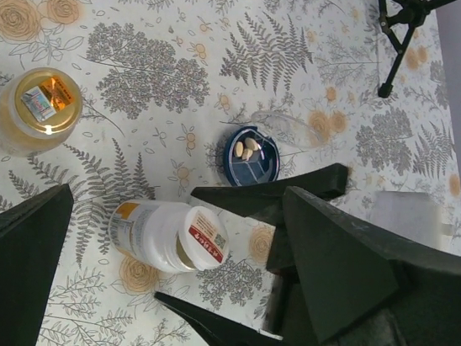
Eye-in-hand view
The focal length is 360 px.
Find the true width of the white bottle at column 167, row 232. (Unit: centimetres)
Roughly 4.7 cm
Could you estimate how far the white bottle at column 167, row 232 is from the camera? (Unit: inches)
Roughly 9.0 in
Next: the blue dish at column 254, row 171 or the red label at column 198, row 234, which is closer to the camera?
The red label
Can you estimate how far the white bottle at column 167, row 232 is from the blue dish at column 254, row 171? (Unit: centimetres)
Roughly 18.6 cm
